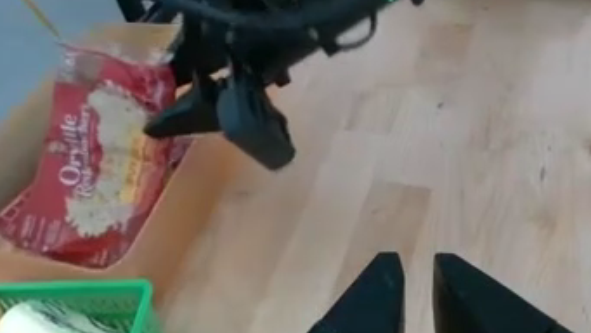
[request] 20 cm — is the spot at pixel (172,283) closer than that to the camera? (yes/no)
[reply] No
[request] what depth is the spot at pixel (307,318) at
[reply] About 37.1 cm
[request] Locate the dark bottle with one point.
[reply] I can't answer that: there isn't a dark bottle in the photo.
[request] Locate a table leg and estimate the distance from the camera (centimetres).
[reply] I can't answer that: there isn't a table leg in the photo.
